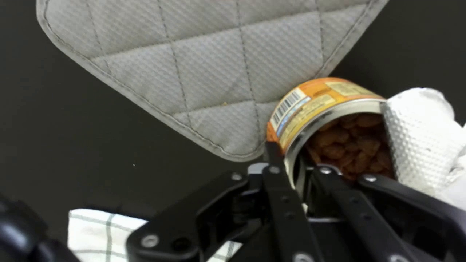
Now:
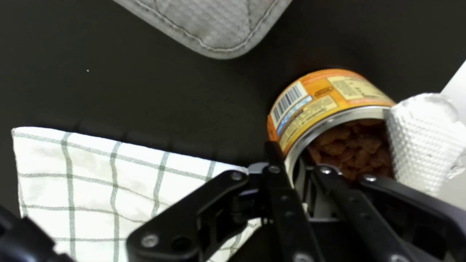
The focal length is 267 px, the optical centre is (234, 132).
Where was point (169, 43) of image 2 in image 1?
[198, 148]
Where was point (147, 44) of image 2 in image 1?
[181, 148]
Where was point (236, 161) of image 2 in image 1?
hidden
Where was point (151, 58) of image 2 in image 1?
[184, 158]
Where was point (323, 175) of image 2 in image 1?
on the gripper
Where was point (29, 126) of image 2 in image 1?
[82, 208]
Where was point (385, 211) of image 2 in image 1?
on the gripper
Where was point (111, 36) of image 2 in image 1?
[155, 143]
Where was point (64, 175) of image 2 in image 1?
[104, 251]
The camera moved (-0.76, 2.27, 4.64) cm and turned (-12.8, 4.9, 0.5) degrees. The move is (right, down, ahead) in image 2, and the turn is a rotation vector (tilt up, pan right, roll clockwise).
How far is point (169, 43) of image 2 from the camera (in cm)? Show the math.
In image 1: (198, 148)
Lens distortion: small
Without the rotation = (198, 148) rotated by (12.8, -4.9, -0.5) degrees = (174, 88)
Parallax in y = 88 − 43 = 45 px
Pixels from centre = 88 − 132 = -44 px
Depth = (focal length × move down − pixels from centre × move ahead) / parallax = (267 × 2.27 − (-44) × 4.64) / 45 = (606.09 − (-204.16)) / 45 = 810.25 / 45 = 18.0 cm
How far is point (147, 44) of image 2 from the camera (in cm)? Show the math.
In image 1: (181, 148)
Lens distortion: small
Without the rotation = (181, 148) rotated by (12.8, -4.9, -0.5) degrees = (156, 88)
Parallax in y = 88 − 44 = 44 px
Pixels from centre = 88 − 132 = -44 px
Depth = (focal length × move down − pixels from centre × move ahead) / parallax = (267 × 2.27 − (-44) × 4.64) / 44 = (606.09 − (-204.16)) / 44 = 810.25 / 44 = 18.4 cm
